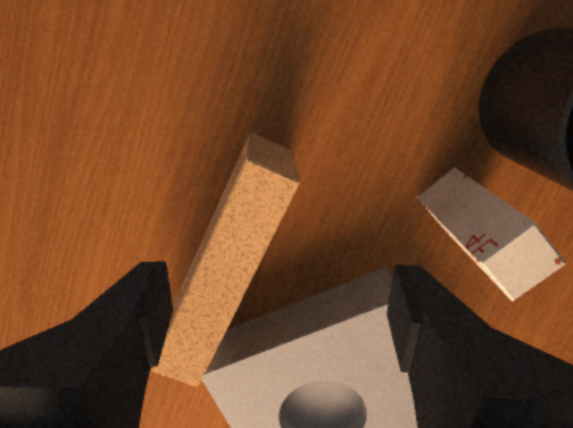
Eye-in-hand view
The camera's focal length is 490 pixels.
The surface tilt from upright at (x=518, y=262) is 90°.
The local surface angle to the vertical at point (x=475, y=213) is 0°.
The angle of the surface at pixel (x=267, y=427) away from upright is 90°.
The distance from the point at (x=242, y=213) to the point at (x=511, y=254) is 89 mm.
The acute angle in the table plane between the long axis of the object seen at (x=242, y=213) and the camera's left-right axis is 65°.
